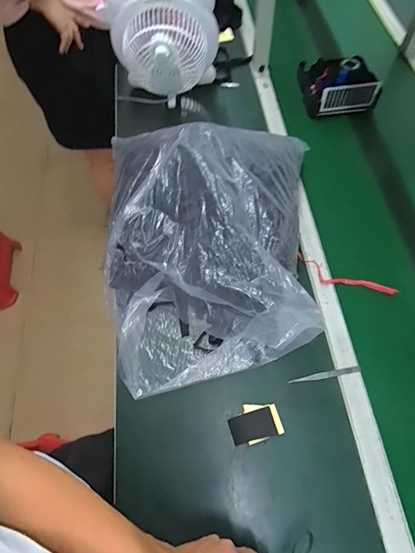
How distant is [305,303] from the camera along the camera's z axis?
1.773 feet

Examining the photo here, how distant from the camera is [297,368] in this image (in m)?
0.628

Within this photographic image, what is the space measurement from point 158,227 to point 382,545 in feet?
2.000

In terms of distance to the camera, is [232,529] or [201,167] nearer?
[232,529]

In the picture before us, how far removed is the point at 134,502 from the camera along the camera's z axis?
53.8cm

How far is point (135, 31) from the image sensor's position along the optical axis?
80.4cm

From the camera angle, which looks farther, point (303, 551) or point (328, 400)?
point (328, 400)

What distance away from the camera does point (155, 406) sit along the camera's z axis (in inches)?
24.23

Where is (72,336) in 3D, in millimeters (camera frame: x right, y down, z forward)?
(-584, 259, 1498)

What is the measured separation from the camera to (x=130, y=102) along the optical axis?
959 millimetres

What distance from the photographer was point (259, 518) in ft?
1.733

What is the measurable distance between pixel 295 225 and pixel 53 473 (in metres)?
0.534

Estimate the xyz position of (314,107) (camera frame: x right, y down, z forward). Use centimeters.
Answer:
(28.2, -44.5, 91.0)

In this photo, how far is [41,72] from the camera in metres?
1.020

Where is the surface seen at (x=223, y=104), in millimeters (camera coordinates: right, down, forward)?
(44, -472, 950)

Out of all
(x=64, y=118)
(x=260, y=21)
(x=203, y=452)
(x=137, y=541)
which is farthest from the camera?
(x=64, y=118)

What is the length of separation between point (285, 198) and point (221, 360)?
0.333 m

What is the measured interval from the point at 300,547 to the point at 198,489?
0.533 feet

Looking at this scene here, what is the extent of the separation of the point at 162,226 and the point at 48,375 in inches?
42.68

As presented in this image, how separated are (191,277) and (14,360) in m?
1.160

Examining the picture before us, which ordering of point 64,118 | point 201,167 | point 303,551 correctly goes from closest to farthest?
point 303,551 < point 201,167 < point 64,118

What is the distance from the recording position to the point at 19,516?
12.57 inches

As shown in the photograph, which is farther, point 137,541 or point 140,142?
point 140,142
